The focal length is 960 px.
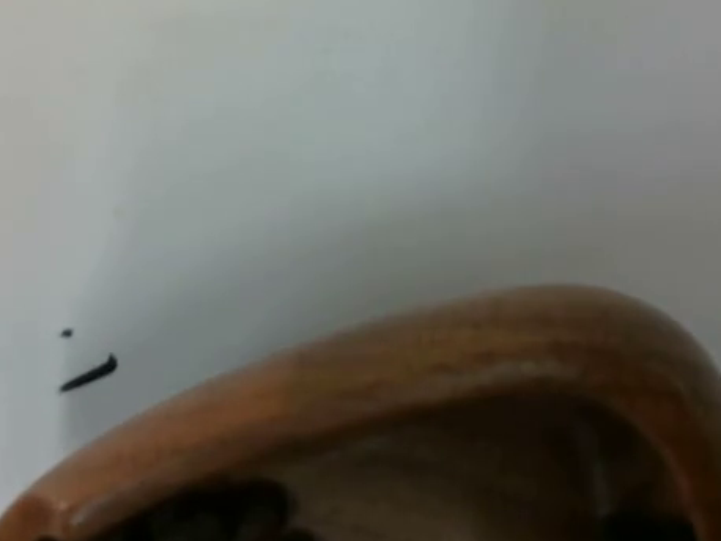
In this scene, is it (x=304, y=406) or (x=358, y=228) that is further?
(x=358, y=228)

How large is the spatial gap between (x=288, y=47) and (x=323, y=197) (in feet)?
0.078

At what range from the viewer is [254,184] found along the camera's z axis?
0.504 feet

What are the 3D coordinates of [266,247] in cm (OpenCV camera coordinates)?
(-1.5, -0.4, 15.3)

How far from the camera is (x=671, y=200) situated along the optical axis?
14.8 cm

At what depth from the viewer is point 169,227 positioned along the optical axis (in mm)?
155

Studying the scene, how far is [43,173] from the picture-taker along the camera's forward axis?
0.156 meters

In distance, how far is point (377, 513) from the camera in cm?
11.8

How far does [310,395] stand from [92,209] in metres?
0.072

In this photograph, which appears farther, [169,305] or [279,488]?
[169,305]

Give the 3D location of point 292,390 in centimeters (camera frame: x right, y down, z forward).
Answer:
(-0.7, 1.3, 10.1)

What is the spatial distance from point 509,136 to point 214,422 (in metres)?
0.072

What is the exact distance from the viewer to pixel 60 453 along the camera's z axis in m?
0.157

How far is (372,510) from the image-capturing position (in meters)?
0.118

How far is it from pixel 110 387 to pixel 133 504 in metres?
0.053

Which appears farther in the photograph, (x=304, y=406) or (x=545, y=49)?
(x=545, y=49)

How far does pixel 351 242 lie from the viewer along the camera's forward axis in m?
0.152

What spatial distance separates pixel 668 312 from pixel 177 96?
0.084 m

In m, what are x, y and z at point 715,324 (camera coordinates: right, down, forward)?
(0.054, 0.008, 0.148)

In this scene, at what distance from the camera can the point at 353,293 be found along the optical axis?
152 mm
